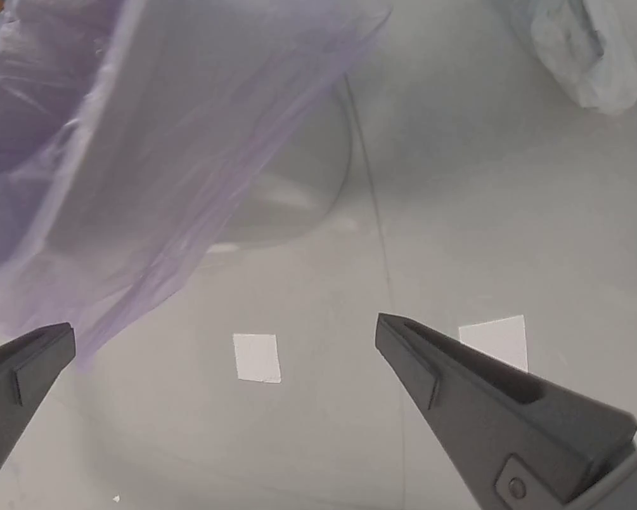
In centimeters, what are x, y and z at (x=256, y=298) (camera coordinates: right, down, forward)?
(-6.0, 4.4, 32.5)

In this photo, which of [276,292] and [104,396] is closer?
[276,292]

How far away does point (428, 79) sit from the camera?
25.2 centimetres

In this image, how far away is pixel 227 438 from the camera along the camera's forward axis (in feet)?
1.112

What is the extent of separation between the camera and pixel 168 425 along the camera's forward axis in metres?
0.374

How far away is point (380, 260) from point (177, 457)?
0.343 m

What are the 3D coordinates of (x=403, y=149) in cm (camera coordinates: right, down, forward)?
(7.3, -8.3, 26.5)

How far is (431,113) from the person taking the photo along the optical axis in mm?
254

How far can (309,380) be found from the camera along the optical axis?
304 millimetres

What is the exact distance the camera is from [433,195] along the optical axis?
0.259 meters

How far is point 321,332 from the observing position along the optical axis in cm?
29.9

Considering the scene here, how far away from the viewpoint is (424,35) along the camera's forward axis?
248 millimetres

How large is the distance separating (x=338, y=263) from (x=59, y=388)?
0.590 m

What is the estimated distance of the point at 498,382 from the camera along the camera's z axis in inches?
2.64

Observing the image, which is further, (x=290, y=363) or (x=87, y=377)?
(x=87, y=377)

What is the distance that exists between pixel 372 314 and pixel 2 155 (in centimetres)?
31.2

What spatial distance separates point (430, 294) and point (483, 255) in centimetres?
4.9

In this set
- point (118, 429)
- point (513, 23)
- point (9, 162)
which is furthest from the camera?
point (118, 429)

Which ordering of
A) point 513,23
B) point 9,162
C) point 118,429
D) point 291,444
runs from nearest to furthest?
1. point 9,162
2. point 513,23
3. point 291,444
4. point 118,429

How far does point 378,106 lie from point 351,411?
26.2 centimetres

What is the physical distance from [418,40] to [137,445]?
0.587m

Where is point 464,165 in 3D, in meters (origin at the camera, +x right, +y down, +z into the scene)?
(0.116, -0.063, 0.248)

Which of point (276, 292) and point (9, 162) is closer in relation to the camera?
point (9, 162)
